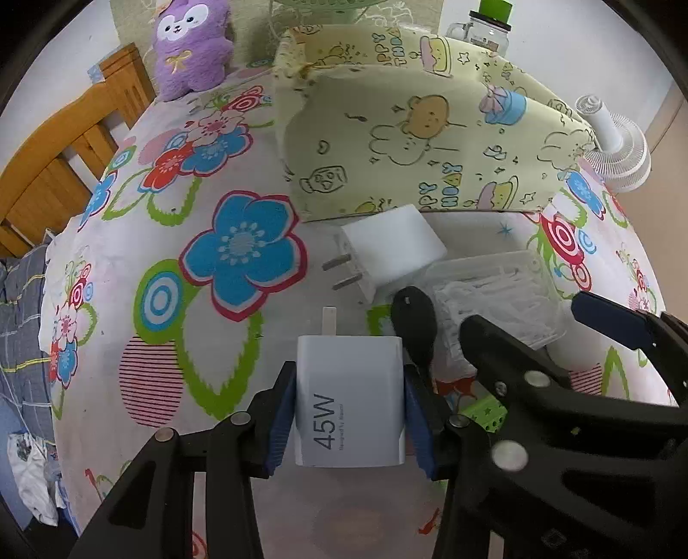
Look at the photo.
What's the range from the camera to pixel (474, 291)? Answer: 12.7 cm
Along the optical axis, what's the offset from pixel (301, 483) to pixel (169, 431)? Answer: -4.6 cm
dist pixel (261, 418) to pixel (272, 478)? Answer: 6.3 cm
